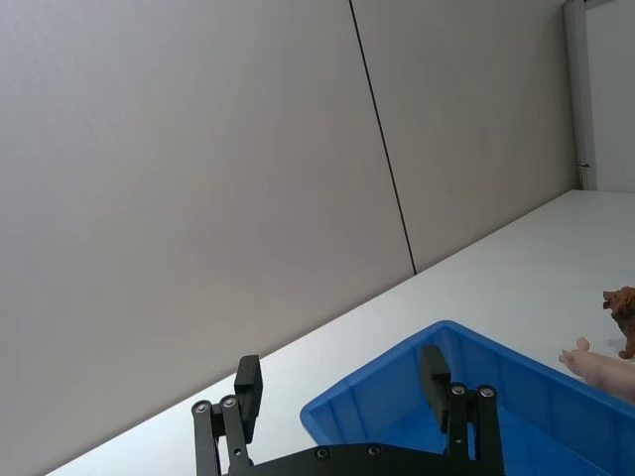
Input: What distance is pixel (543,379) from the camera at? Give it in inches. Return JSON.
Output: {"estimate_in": 11.7}
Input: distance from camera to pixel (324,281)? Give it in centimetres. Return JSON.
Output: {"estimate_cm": 58.1}
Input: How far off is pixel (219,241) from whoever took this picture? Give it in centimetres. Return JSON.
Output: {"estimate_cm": 49.9}
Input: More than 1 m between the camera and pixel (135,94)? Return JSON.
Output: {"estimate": false}
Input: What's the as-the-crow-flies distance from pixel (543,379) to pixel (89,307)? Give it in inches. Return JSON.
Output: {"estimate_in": 17.9}
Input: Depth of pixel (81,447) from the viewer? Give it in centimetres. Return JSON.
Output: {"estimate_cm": 45.5}
